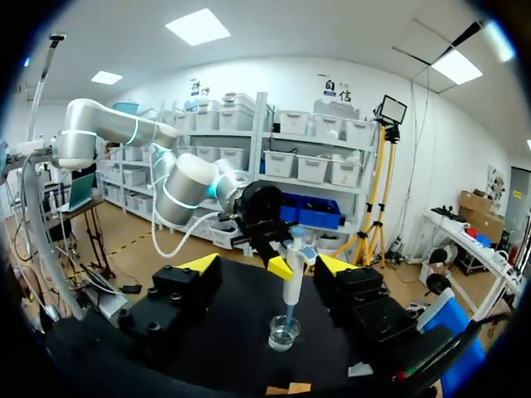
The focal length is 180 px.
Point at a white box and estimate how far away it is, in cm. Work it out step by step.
Location: (312, 167)
Endpoints: (309, 181), (313, 157)
Apparent size = sqrt((313 - 309)**2 + (181 - 157)**2) = 24 px
Actual size ~ 22.2 cm
Distance from the camera = focal length * actual size / apparent size = 180 * 22.2 / 24 = 166.5 cm
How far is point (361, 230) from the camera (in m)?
1.544
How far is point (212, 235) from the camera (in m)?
1.840
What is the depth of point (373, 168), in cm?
139.6
